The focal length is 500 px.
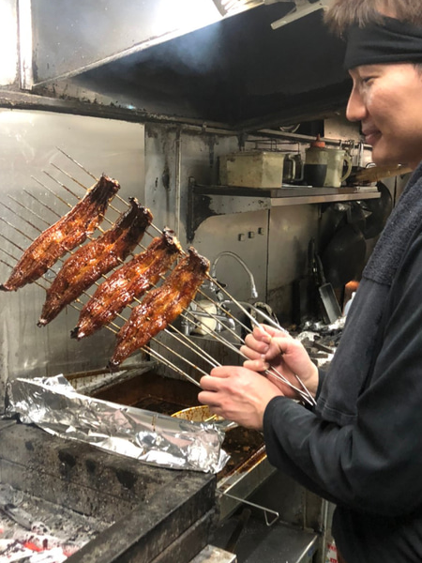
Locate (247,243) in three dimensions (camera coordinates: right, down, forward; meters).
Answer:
(0.35, -0.36, 4.73)

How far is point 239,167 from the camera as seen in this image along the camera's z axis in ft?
12.7

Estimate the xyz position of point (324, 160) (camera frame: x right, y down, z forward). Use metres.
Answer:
(1.08, -1.14, 4.66)

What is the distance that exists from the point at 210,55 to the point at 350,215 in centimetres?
351

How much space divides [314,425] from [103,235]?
4.40 feet

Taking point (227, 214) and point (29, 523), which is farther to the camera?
point (227, 214)

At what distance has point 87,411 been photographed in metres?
2.28

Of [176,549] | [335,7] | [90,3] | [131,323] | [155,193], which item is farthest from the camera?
[155,193]

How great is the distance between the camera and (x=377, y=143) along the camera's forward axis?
1.37 metres

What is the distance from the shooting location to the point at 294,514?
3.35m

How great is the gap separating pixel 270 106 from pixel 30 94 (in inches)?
73.9

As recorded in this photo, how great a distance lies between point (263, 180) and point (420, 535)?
295 centimetres

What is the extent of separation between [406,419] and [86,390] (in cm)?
225

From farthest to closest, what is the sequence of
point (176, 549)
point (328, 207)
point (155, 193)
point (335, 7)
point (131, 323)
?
point (328, 207) > point (155, 193) > point (131, 323) > point (176, 549) > point (335, 7)

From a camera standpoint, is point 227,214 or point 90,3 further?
point 227,214

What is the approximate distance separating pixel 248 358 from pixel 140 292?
55cm

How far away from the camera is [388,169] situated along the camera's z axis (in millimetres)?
5374

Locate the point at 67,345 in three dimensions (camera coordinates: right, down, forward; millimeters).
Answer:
(-832, 373, 2932)

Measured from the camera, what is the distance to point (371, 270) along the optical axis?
1.28m

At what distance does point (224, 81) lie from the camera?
3573mm

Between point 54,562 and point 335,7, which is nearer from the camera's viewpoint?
point 335,7

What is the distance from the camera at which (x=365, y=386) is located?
126 cm

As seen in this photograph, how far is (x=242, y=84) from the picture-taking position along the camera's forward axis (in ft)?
12.1
